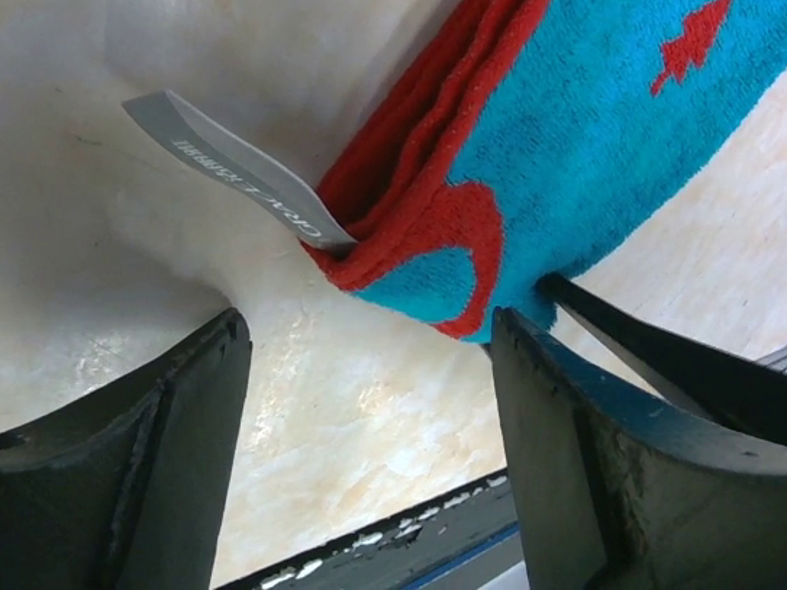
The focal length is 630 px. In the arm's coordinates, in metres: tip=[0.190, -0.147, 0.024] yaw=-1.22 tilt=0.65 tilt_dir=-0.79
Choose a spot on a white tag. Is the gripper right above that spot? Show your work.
White tag: at (178, 126)
Going straight down, the gripper lands at: (323, 280)
Gap right in the image ≈ -0.033 m
Gap up in the image ≈ 0.055 m
Image right, in the arm's axes = (cos(yaw), sin(yaw)) = (cos(-1.22), sin(-1.22)) = (0.344, -0.939)
Image up, in the arm's axes = (-sin(yaw), cos(yaw)) = (0.939, 0.344)
Move = gap right × image right + gap up × image up = -0.033 × (0.344, -0.939) + 0.055 × (0.939, 0.344) = (0.040, 0.050) m
Goal = tip + move = (0.190, -0.147) + (0.040, 0.050) = (0.230, -0.097) m
Length of the move = √(0.040² + 0.050²) = 0.064 m
Lined up (within 0.02 m)? 0.064 ≥ 0.02, so no
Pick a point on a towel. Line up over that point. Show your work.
Towel: at (639, 13)
Going straight down, the gripper lands at: (323, 280)
Gap right in the image ≈ 0.089 m
Gap up in the image ≈ 0.058 m
Image right, in the arm's axes = (cos(yaw), sin(yaw)) = (cos(-1.22), sin(-1.22)) = (0.344, -0.939)
Image up, in the arm's axes = (-sin(yaw), cos(yaw)) = (0.939, 0.344)
Move = gap right × image right + gap up × image up = 0.089 × (0.344, -0.939) + 0.058 × (0.939, 0.344) = (0.085, -0.064) m
Goal = tip + move = (0.190, -0.147) + (0.085, -0.064) = (0.275, -0.211) m
Length of the move = √(0.085² + (-0.064)²) = 0.106 m
Lined up to begin with (within 0.02 m)? 0.106 ≥ 0.02, so no
